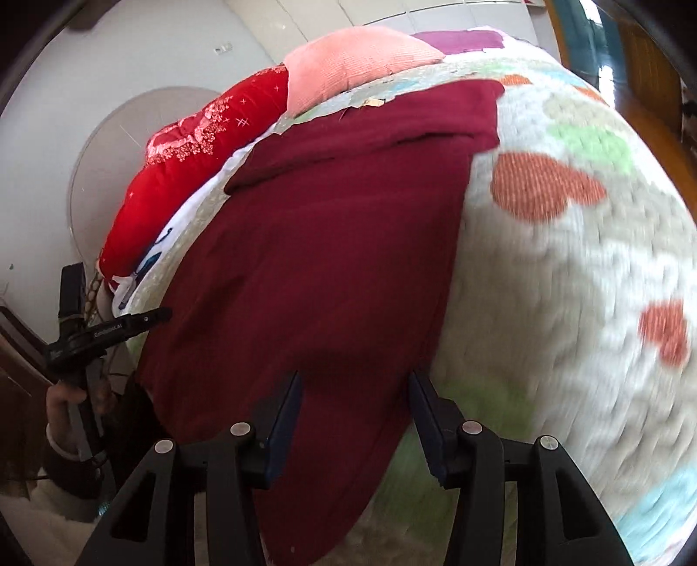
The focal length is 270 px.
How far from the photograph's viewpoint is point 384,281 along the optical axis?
0.492 ft

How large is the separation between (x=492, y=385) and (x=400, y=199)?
0.464 ft

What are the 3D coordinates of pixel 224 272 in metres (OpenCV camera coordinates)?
(-0.120, -0.035, 0.236)

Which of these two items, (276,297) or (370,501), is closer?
(370,501)

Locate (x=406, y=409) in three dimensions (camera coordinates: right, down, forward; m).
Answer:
(0.026, 0.045, 0.113)

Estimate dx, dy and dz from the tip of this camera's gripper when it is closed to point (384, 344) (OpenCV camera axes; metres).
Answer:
(0.016, -0.019, 0.002)

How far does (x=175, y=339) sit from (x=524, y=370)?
0.278m

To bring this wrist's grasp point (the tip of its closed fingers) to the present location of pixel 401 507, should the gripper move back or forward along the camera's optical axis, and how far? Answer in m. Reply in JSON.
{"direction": "back", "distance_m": 0.038}

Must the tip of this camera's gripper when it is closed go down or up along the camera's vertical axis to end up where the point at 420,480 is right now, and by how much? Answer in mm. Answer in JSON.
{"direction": "down", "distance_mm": 36}

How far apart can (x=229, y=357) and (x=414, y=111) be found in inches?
12.89

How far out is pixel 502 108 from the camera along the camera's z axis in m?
0.210

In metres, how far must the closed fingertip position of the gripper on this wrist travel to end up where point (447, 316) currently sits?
0.059

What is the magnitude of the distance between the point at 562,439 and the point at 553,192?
0.502ft

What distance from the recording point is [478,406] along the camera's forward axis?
10.1cm

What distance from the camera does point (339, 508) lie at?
0.326 ft

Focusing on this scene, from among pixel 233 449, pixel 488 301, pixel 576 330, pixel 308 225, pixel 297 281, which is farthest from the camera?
pixel 308 225

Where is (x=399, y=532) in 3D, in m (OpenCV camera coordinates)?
(0.021, 0.096, 0.085)

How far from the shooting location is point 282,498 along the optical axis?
0.110m

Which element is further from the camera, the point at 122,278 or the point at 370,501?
the point at 122,278

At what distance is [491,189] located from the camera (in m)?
0.157

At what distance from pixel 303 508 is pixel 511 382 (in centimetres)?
11.4

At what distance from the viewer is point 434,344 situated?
126 millimetres

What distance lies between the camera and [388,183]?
0.202 m

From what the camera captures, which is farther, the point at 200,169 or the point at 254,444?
the point at 200,169

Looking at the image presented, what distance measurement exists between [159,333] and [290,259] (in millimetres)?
206

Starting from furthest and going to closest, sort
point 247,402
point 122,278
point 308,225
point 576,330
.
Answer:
point 122,278 > point 308,225 > point 247,402 > point 576,330

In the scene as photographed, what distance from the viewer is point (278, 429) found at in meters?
0.080
